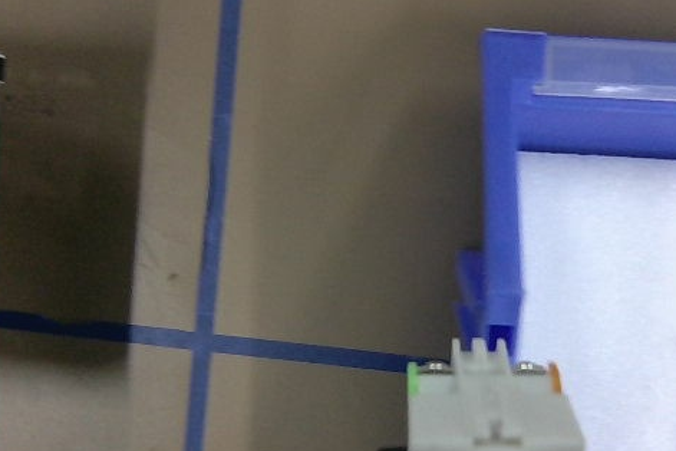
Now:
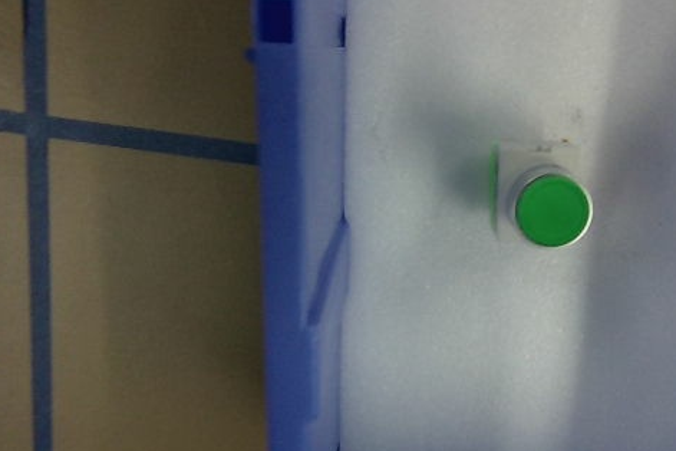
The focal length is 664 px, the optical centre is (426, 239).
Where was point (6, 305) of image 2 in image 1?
out of view
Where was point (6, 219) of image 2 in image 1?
[168, 420]
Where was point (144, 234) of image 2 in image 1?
[286, 435]
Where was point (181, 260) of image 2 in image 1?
out of view
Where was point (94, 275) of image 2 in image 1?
out of view
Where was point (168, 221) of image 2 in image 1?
[308, 424]
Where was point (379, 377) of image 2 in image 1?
out of view
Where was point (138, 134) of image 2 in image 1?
[289, 350]
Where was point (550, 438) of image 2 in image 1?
out of view
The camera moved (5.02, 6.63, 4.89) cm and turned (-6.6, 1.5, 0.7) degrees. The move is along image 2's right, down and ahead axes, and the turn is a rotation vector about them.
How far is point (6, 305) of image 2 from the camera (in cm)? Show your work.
In image 1: out of view, so can't triangulate
Estimated depth ≈ 32.0 cm
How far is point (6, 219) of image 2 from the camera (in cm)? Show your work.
In image 1: (168, 420)
Lens distortion: small
Without the rotation = (168, 420) rotated by (6.6, -1.5, -0.7) degrees = (156, 345)
Disparity in x = 156 - 6 = 150 px
Pixels from centre = 156 - 426 = -270 px
Depth = (focal length × move right - pixels from centre × move ahead) / disparity = (664 × 5.02 - (-270) × 4.89) / 150 = (3333.28 - (-1320.3)) / 150 = 4653.58 / 150 = 31.0 cm
